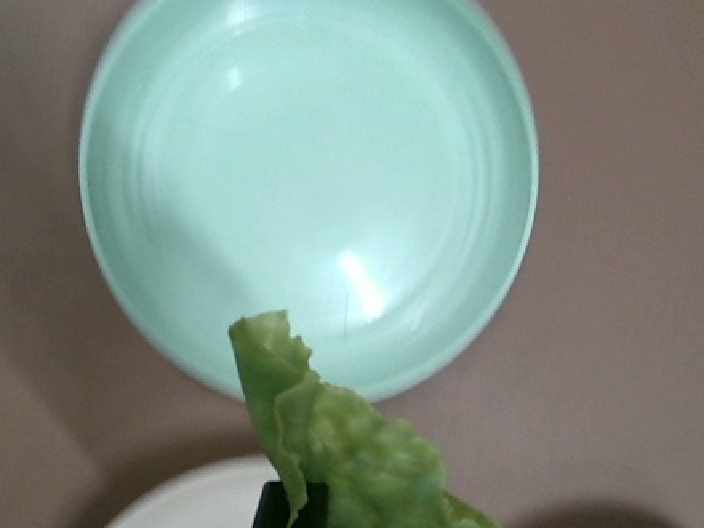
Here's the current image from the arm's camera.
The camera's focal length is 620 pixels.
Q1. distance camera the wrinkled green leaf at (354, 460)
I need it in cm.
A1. 14.5 centimeters

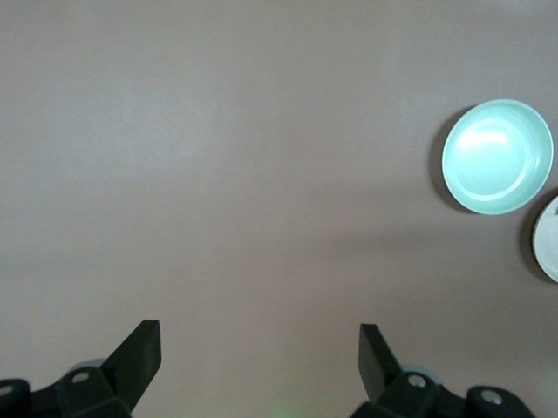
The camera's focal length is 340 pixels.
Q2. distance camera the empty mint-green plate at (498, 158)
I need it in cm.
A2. 61.0 centimeters

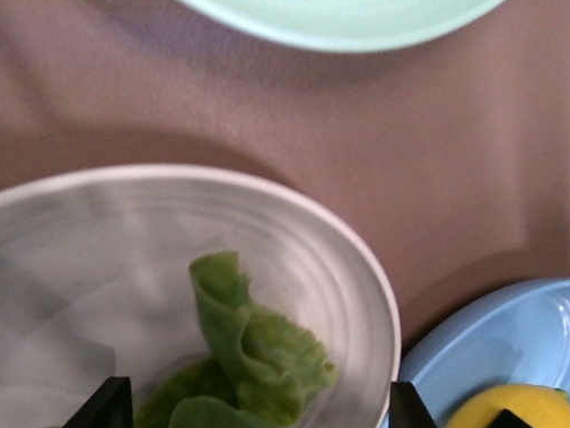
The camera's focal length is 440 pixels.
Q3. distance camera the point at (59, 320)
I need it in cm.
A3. 14.1 centimeters

